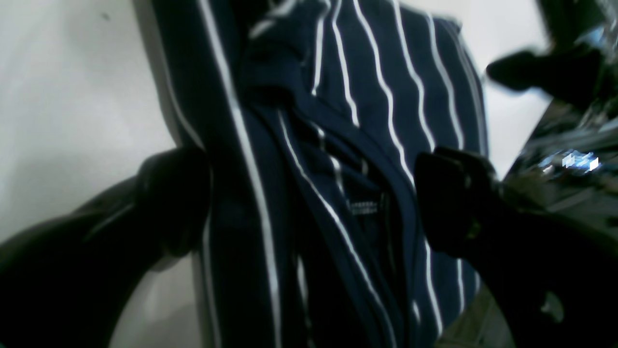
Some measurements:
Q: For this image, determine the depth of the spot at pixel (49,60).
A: approximately 96 mm
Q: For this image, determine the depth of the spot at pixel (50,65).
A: approximately 96 mm
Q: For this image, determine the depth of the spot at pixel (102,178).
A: approximately 101 mm
